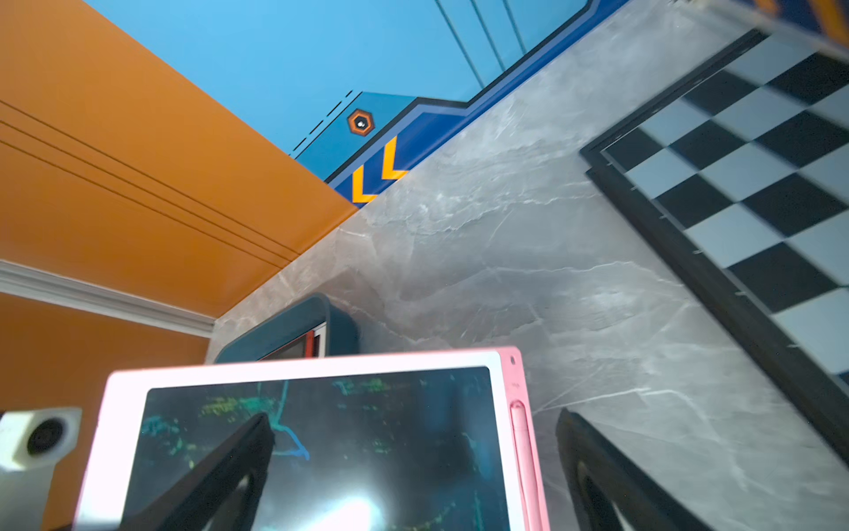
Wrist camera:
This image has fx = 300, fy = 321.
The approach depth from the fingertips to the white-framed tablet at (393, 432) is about 6 cm.
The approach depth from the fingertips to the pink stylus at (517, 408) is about 7 cm.
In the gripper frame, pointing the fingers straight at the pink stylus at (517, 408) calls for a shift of 7 cm to the right and 8 cm down.
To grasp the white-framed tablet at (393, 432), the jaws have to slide left.
